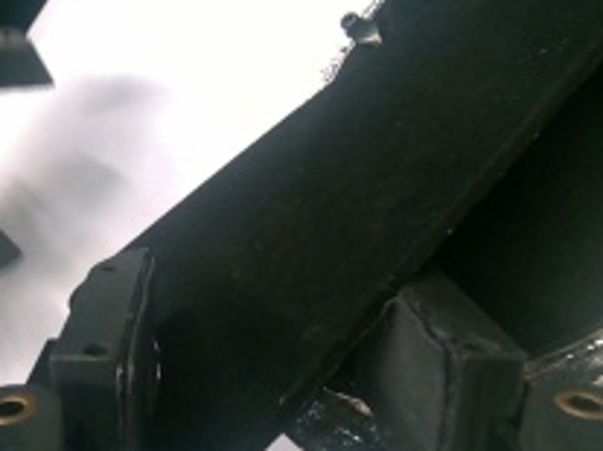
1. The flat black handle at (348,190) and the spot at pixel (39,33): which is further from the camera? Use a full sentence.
Between the spot at pixel (39,33) and the flat black handle at (348,190), the one that lies farther from the camera is the spot at pixel (39,33).
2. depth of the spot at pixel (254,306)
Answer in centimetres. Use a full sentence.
The distance between the lens and the spot at pixel (254,306) is 9.1 centimetres.
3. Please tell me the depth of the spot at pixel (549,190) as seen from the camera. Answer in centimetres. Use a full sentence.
The camera is separated from the spot at pixel (549,190) by 10.1 centimetres.
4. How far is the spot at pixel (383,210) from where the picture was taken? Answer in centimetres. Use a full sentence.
The distance between the lens and the spot at pixel (383,210) is 9.3 centimetres.
